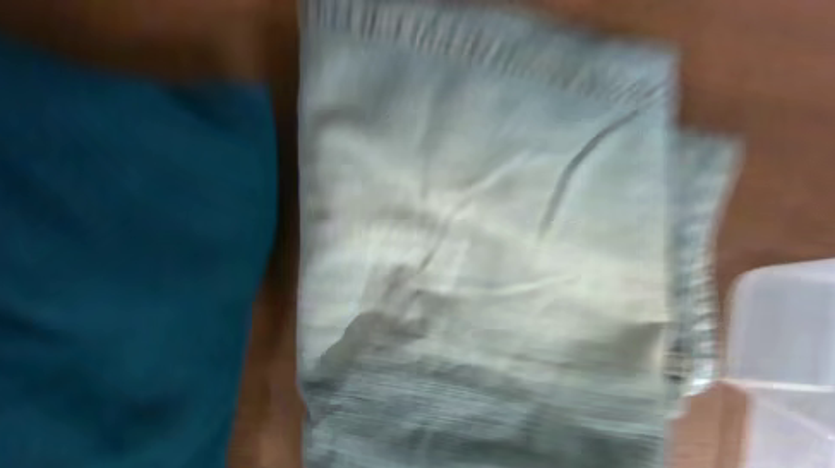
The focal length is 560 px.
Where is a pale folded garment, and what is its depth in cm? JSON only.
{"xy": [489, 294], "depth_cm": 25.9}
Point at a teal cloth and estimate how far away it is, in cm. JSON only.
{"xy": [78, 294], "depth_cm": 21.5}
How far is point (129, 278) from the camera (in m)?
0.218
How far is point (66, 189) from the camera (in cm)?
21.1
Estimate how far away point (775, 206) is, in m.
0.330
